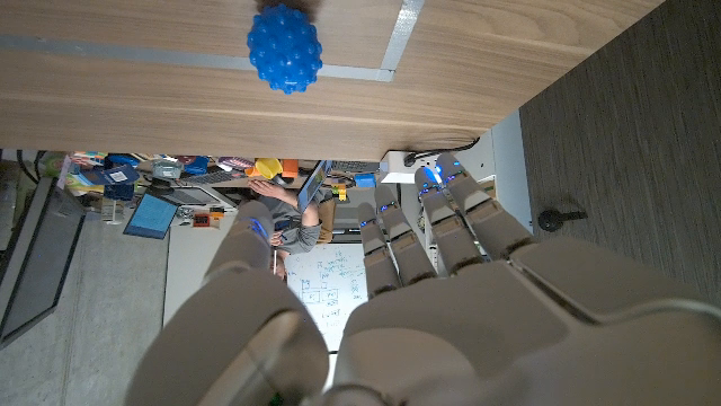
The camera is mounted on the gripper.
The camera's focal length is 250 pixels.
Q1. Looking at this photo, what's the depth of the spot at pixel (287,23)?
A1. 0.186 m

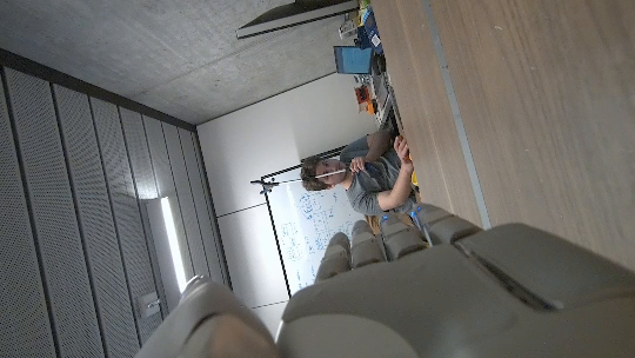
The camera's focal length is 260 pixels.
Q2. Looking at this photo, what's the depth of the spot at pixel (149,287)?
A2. 1.592 m

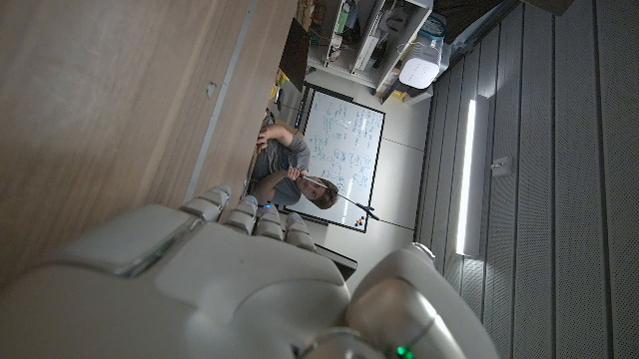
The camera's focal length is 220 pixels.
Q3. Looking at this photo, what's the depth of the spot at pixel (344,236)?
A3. 2.275 m

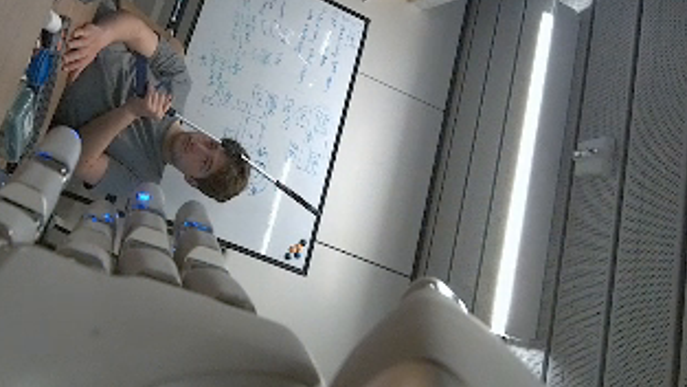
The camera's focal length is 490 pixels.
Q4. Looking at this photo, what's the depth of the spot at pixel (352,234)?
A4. 2.478 m

